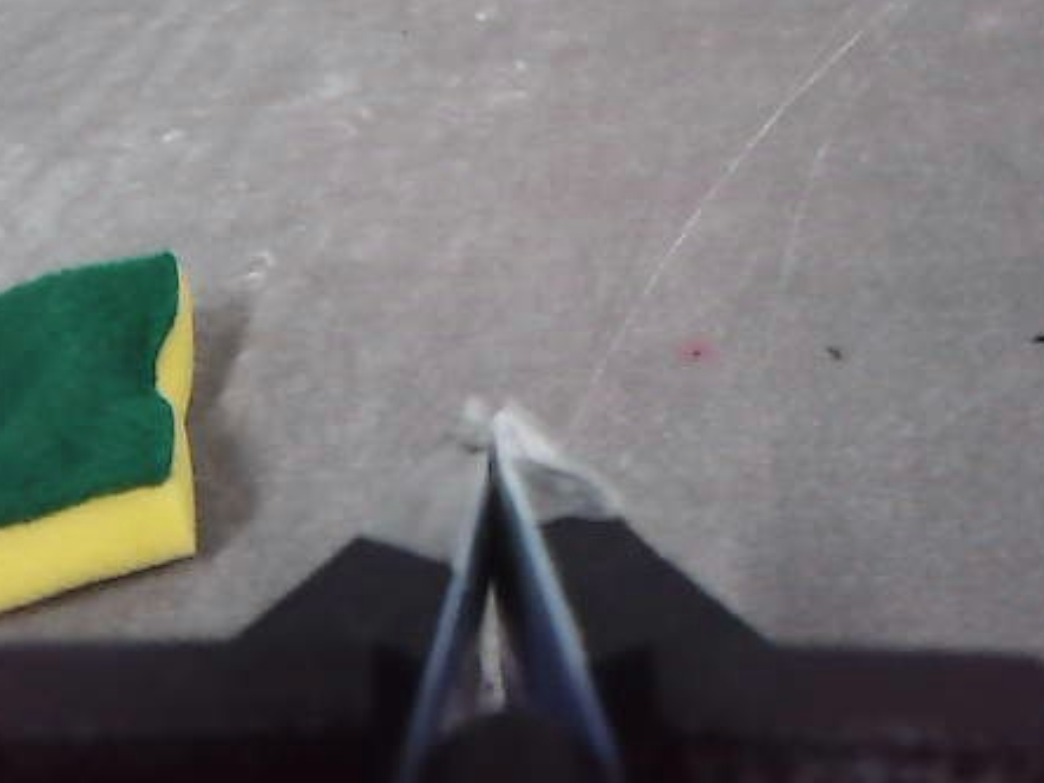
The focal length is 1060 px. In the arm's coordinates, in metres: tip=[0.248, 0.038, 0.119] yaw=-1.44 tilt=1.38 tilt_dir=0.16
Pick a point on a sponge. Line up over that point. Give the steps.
Sponge: pixel (64, 494)
Spot straight below the gripper: below the picture
Offset right in the picture ≈ -0.116 m
Offset up in the picture ≈ 0.084 m
Picture right, in the arm's axes = (cos(yaw), sin(yaw)) = (cos(-1.44), sin(-1.44)) = (0.130, -0.991)
Picture up, in the arm's axes = (-sin(yaw), cos(yaw)) = (0.991, 0.130)
Move = offset right × picture right + offset up × picture up = -0.116 × (0.130, -0.991) + 0.084 × (0.991, 0.130) = (0.068, 0.126) m
New position = tip + move = (0.248, 0.038) + (0.068, 0.126) = (0.316, 0.164) m
Distance to move = √(0.068² + 0.126²) = 0.143 m
Already lined up (within 0.02 m)? 0.143 ≥ 0.02, so no
